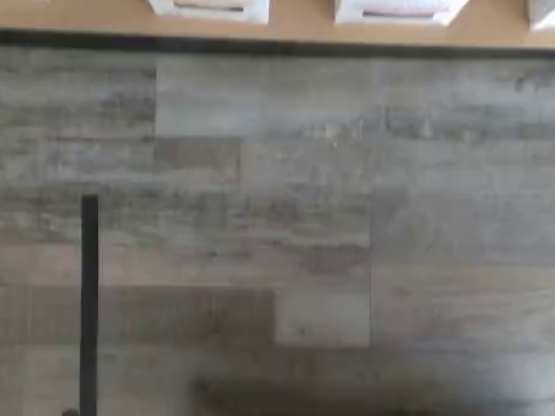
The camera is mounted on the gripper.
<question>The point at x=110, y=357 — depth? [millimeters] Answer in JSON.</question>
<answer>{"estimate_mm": 819}</answer>
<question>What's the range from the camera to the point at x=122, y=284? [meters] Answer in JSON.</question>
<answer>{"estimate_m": 0.823}</answer>
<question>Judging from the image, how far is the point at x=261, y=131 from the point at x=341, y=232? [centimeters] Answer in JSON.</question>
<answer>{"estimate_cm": 14.6}</answer>
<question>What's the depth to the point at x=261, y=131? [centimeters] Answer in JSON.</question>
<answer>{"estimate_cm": 83.2}</answer>
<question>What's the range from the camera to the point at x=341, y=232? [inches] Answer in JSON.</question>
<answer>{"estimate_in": 32.5}</answer>
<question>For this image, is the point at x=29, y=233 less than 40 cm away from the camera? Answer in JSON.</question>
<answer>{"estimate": false}</answer>
